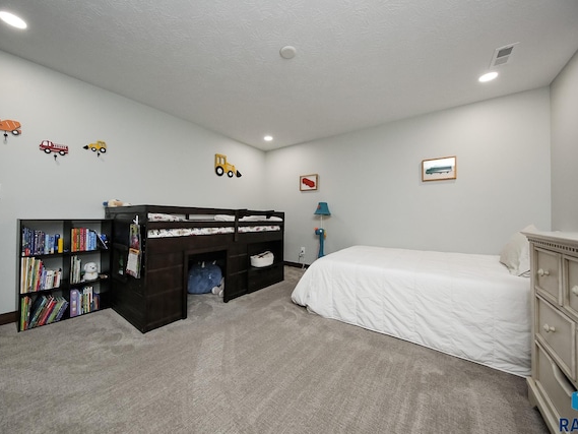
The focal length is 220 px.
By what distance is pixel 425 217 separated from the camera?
124 inches

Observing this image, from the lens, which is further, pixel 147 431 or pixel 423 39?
pixel 423 39

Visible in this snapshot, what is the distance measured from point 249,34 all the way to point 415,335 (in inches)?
108

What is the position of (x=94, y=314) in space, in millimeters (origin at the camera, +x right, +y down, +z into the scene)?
(-1981, 992, 2146)

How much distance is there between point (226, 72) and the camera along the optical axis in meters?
2.19

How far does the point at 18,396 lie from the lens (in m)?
1.14

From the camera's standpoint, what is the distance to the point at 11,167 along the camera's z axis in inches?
75.2

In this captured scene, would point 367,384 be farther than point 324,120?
No

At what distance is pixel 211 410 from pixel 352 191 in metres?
3.32

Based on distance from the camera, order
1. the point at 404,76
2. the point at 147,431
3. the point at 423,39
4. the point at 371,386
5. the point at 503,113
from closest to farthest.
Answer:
the point at 147,431 → the point at 371,386 → the point at 423,39 → the point at 404,76 → the point at 503,113

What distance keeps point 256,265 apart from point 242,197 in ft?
5.80

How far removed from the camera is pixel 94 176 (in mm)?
2397

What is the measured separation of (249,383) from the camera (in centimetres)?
132

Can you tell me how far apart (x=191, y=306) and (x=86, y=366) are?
40.6 inches

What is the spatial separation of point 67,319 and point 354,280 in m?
2.78

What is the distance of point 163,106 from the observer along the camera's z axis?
2.85m

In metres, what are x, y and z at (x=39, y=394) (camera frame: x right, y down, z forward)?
(-1.40, 0.99, 1.16)

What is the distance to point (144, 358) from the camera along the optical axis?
1.51 meters

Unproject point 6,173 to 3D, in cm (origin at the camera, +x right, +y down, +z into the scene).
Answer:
(-259, -40, 189)

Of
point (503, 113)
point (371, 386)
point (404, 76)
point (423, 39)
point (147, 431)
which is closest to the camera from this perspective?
point (147, 431)

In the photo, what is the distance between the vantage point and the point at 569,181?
2.15m

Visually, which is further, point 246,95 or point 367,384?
point 246,95

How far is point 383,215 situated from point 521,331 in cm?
210
